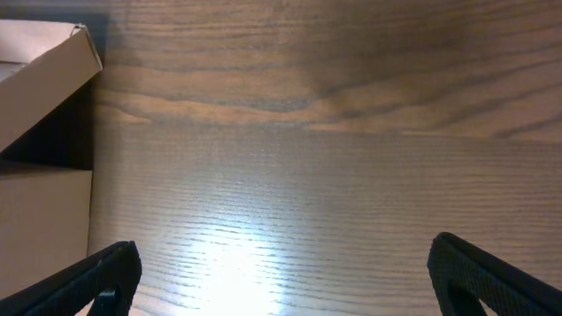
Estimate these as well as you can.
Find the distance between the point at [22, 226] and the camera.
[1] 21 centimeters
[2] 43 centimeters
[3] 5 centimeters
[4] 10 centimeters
[1]
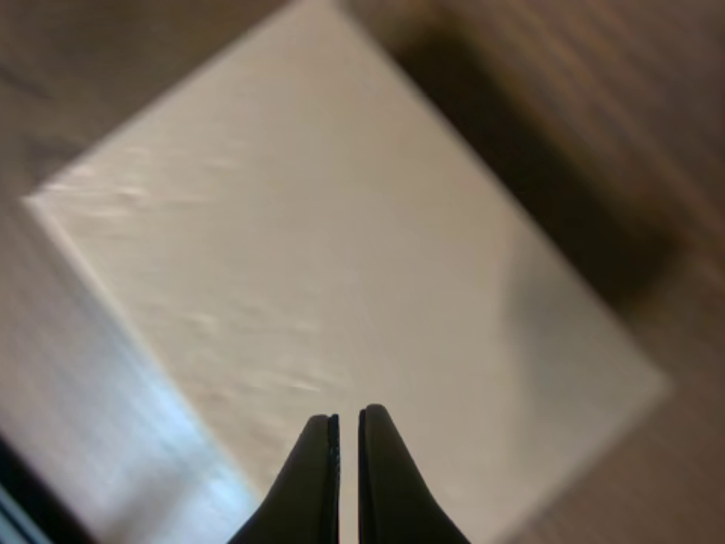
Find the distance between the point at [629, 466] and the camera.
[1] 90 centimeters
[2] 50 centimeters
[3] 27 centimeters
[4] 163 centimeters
[3]
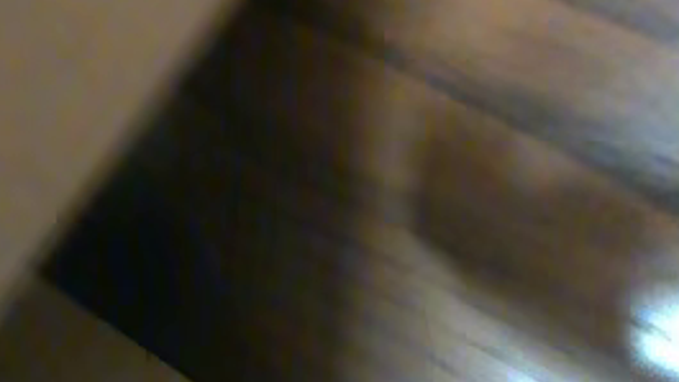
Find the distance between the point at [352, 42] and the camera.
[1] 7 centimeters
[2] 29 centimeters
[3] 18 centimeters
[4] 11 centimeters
[4]
